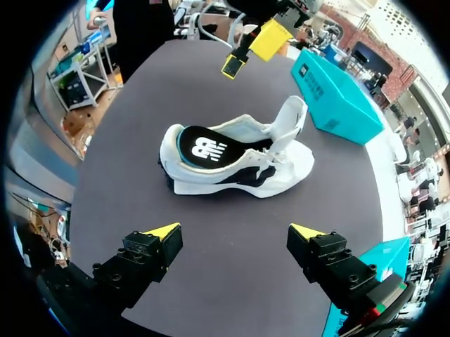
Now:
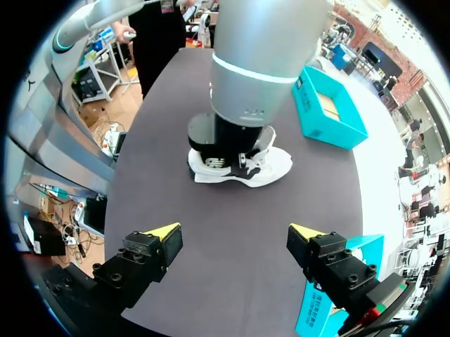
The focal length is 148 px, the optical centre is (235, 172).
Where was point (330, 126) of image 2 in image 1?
[348, 114]
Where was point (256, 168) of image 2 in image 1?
[271, 167]
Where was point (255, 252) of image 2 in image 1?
[270, 286]
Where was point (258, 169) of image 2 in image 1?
[272, 169]
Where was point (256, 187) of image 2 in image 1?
[270, 196]
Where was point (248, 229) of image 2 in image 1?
[259, 258]
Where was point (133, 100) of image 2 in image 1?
hidden
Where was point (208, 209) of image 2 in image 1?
[198, 233]
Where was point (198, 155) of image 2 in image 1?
[177, 148]
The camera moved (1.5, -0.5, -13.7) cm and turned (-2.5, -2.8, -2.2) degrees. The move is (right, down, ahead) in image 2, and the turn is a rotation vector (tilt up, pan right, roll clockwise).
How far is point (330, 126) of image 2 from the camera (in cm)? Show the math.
Match in image 1: (348, 114)
Lens distortion: too large to triangulate
Depth ≈ 43.2 cm
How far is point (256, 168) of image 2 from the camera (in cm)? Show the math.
Match in image 1: (271, 167)
Lens distortion: small
With the camera's turn undone = (271, 167) rotated by (2.5, 2.8, 2.2) degrees = (279, 162)
Shift in x = 279 - 256 = 23 px
Pixels from centre = 279 - 235 = 44 px
Depth = (focal length · move right - pixels from centre · move ahead) / shift = (148 · 1.5 - 44 · (-13.7)) / 23 = (222 - (-602.8)) / 23 = 824.8 / 23 = 35.9 cm
